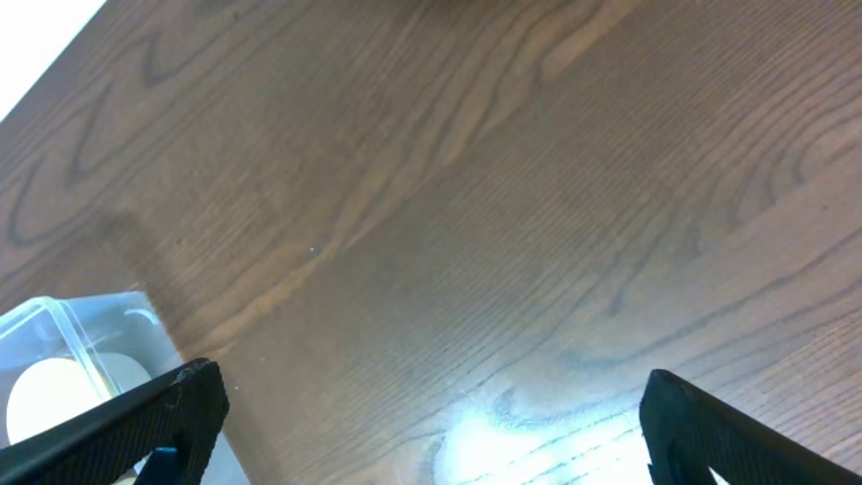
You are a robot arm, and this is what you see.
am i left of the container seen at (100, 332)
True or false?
false
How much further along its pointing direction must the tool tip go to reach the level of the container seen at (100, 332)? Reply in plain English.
Around 23.8 cm to go.
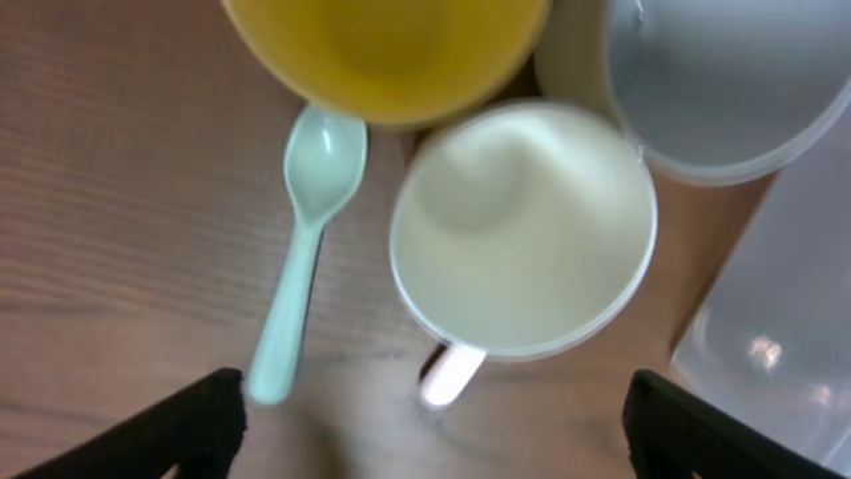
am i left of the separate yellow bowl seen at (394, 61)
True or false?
false
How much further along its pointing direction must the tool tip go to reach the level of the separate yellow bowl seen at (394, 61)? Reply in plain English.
Around 12.3 cm to go.
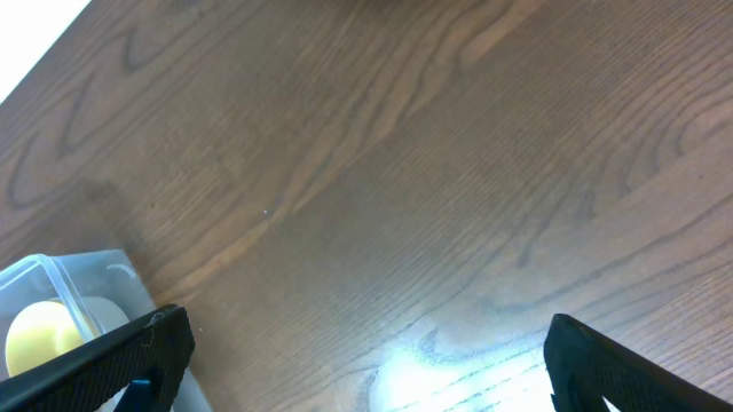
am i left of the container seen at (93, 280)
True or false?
false
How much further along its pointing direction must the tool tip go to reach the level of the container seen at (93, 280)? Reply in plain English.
Around 24.8 cm to go.
